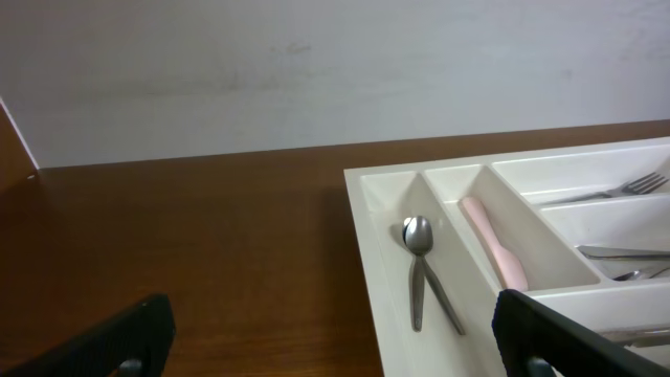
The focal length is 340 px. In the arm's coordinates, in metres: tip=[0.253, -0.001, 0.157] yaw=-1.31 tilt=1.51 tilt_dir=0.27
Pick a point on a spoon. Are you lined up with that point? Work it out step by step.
Spoon: at (417, 230)
Going straight down, the gripper lands: below the image
Gap right in the image ≈ 0.077 m
Gap up in the image ≈ 0.225 m
Image right, in the arm's axes = (cos(yaw), sin(yaw)) = (cos(-1.31), sin(-1.31)) = (0.258, -0.966)
Image up, in the arm's axes = (-sin(yaw), cos(yaw)) = (0.966, 0.258)
Move = gap right × image right + gap up × image up = 0.077 × (0.258, -0.966) + 0.225 × (0.966, 0.258) = (0.237, -0.016) m
Goal = tip + move = (0.253, -0.001) + (0.237, -0.016) = (0.490, -0.017) m
Length of the move = √(0.237² + (-0.016)²) = 0.238 m
Lined up (within 0.02 m)? 0.238 ≥ 0.02, so no
